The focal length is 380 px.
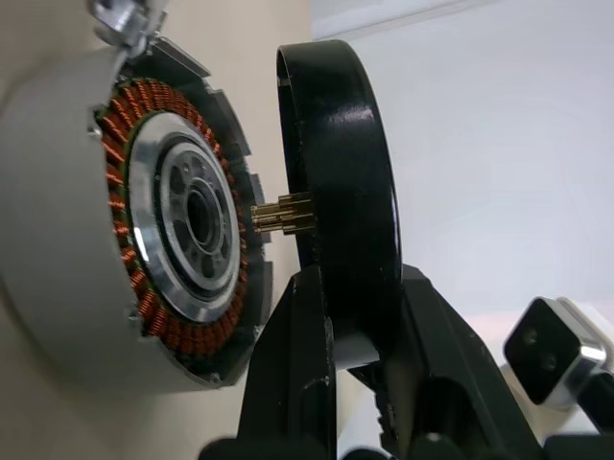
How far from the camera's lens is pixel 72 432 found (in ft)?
0.297

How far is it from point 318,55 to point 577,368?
0.158 metres

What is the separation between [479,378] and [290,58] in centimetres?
7.6

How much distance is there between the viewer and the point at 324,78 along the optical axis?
7.9 centimetres

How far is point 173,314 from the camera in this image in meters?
0.106

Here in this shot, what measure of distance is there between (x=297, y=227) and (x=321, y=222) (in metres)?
0.019

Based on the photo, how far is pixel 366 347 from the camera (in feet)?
0.260

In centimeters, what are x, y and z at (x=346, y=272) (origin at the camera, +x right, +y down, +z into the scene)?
(0.7, 0.8, 7.1)

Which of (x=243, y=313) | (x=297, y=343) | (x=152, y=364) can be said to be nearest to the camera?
(x=297, y=343)

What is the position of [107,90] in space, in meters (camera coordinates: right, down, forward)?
(-0.045, -0.032, 0.084)

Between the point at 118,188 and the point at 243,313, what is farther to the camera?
the point at 243,313

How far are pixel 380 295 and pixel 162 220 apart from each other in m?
0.065

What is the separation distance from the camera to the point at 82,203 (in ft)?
0.255

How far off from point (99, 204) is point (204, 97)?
91mm

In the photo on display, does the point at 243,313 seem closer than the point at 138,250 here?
No

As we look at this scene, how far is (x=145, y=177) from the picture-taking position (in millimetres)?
103

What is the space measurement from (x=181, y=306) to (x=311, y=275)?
0.044m

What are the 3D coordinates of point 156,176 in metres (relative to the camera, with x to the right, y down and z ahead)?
(-0.043, -0.015, 0.106)

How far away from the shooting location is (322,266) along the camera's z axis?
0.234ft

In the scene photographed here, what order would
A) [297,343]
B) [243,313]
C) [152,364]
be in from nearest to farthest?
[297,343] < [152,364] < [243,313]

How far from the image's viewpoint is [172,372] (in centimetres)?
9.6

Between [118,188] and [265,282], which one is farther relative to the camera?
[265,282]

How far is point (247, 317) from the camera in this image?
15.5 cm
